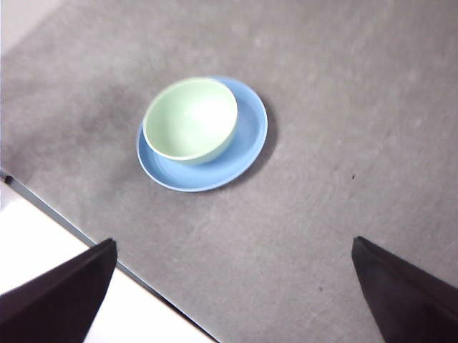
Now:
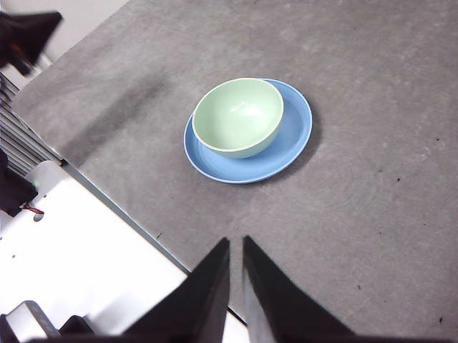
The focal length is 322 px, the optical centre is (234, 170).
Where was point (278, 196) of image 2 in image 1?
[237, 202]
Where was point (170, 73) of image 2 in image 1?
[119, 75]
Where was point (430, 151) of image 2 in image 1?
[382, 146]
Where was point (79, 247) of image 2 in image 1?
[32, 271]
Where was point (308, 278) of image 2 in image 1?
[272, 284]
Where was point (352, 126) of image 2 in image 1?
[307, 124]
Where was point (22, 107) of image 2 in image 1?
out of view
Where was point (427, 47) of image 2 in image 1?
[376, 39]
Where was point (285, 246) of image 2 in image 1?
[248, 253]
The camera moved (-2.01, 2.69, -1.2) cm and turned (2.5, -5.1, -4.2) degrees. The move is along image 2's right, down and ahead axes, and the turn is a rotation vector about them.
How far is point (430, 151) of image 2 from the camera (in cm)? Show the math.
Same point in image 1: (382, 146)
Lens distortion: small
Corrected for the turn = (382, 146) rotated by (-2.5, 5.1, 4.2) degrees = (419, 172)
Parallax in y = 172 - 151 = 21 px
Pixels from centre = 172 - 170 = 2 px
Depth = (focal length * move down - pixels from centre * move ahead) / parallax = (322 * 2.69 - 2 * (-1.2)) / 21 = (866.18 - (-2.4)) / 21 = 868.58 / 21 = 41.4 cm
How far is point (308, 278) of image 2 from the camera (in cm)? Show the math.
Same point in image 1: (272, 284)
Lens distortion: small
Corrected for the turn = (272, 284) rotated by (-2.5, 5.1, 4.2) degrees = (293, 305)
Parallax in y = 305 - 278 = 27 px
Pixels from centre = 305 - 170 = 135 px
Depth = (focal length * move down - pixels from centre * move ahead) / parallax = (322 * 2.69 - 135 * (-1.2)) / 27 = (866.18 - (-162)) / 27 = 1028.18 / 27 = 38.1 cm
